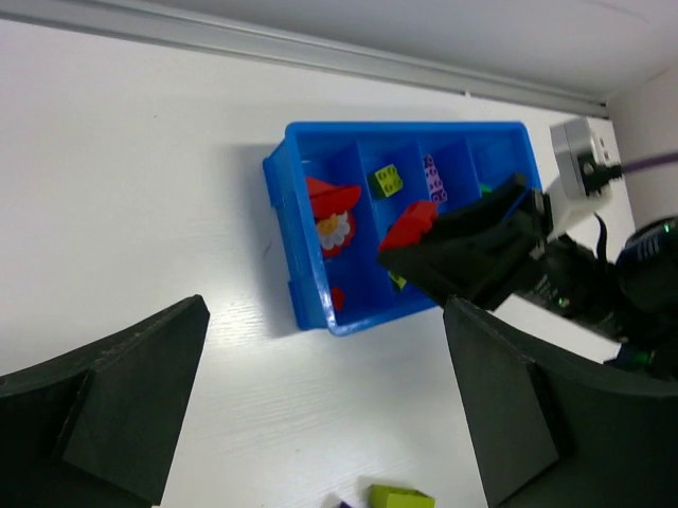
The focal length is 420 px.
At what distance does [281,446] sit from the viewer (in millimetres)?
409

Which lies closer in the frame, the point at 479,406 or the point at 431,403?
the point at 479,406

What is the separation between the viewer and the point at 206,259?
1.322ft

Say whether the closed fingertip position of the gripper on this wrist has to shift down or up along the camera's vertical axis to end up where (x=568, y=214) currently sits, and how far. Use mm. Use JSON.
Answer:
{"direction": "up", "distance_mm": 45}

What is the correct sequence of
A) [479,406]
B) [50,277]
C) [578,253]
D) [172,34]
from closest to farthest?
[479,406]
[578,253]
[50,277]
[172,34]

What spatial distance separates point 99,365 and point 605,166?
0.926ft

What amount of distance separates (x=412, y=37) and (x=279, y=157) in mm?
308

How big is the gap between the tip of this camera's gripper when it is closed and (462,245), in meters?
0.189

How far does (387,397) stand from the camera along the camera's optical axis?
47.5 centimetres

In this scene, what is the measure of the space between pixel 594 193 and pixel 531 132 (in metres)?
0.487

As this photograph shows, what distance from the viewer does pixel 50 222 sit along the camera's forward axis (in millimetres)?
346

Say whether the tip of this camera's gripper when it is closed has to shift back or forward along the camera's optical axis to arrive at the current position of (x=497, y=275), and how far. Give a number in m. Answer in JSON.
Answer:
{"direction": "forward", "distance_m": 0.149}

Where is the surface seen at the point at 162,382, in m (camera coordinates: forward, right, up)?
(0.115, -0.050, -0.036)

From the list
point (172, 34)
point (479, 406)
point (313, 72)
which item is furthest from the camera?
point (313, 72)

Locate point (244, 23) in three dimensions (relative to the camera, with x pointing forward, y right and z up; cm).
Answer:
(47.8, -11.5, 26.8)

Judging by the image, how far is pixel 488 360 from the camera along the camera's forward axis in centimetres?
10.7

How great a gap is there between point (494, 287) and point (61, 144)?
38.1cm

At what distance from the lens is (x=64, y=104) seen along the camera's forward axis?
36.5 cm

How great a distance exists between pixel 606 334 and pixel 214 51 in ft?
1.531

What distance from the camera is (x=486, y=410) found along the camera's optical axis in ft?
0.358

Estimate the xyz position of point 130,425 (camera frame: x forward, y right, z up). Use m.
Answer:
(0.097, -0.050, -0.041)

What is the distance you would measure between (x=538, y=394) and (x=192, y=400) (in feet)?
1.183

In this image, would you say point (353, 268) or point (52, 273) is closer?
point (52, 273)

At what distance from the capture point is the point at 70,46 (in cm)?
37.5

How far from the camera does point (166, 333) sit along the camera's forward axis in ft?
0.384

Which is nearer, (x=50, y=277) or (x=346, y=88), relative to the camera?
(x=50, y=277)

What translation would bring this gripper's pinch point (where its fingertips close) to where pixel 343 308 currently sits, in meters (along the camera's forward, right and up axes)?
(0.296, 0.008, -0.039)
